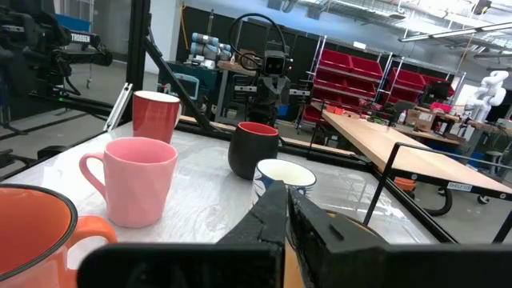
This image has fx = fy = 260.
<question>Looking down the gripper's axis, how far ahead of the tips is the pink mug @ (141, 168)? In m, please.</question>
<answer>Approx. 0.176 m.</answer>
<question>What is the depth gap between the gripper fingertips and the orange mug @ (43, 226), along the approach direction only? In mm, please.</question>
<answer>Still 77 mm.</answer>
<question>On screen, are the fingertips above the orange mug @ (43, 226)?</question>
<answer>Yes.</answer>
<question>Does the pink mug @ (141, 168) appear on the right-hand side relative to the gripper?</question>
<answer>no</answer>
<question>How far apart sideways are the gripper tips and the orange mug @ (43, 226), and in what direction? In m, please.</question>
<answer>Estimate: 0.185 m to the left.</answer>
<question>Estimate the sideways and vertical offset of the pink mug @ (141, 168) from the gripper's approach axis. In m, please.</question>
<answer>It's 0.146 m to the left and 0.075 m down in the gripper's frame.</answer>
